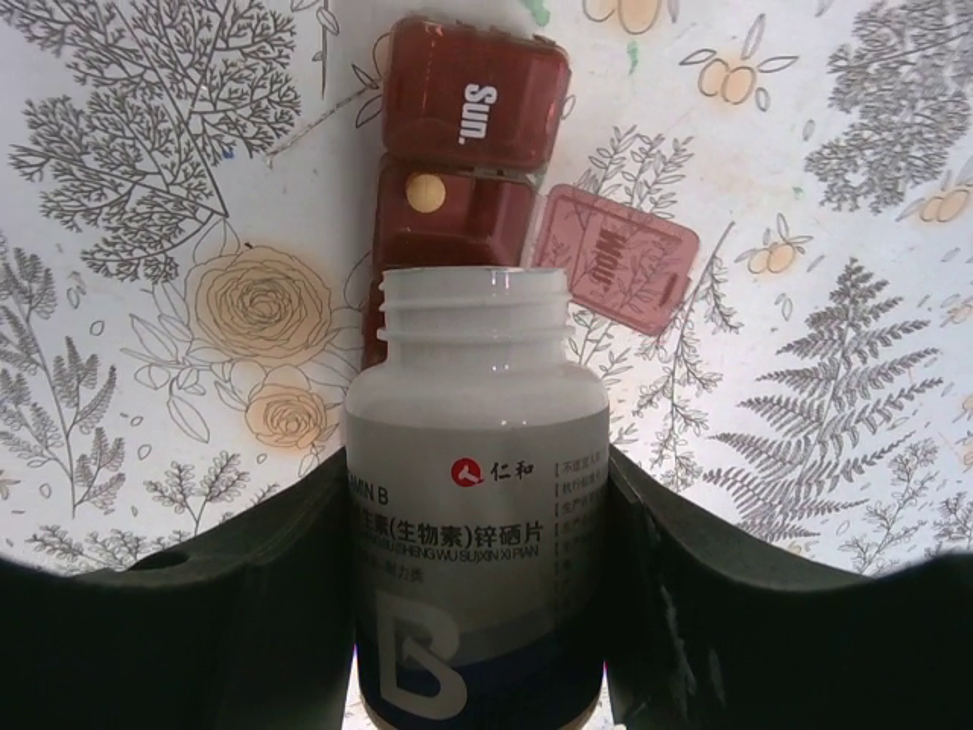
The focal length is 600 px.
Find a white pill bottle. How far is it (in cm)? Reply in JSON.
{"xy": [478, 432], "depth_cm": 9.3}
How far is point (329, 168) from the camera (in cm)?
15.4
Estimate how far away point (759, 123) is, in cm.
16.8
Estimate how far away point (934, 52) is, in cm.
16.4
